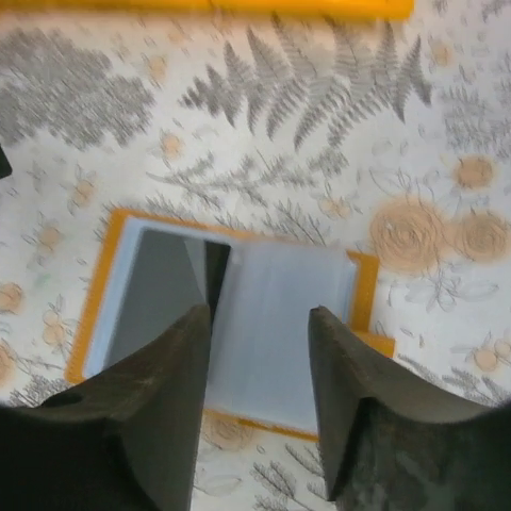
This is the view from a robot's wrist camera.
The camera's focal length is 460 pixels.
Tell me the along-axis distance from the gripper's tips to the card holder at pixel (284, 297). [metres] about 0.061 metres
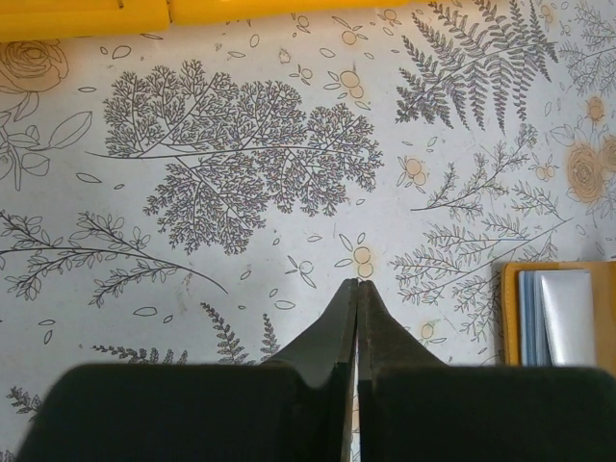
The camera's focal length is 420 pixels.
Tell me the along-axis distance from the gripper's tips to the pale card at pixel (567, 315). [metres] about 0.050 metres
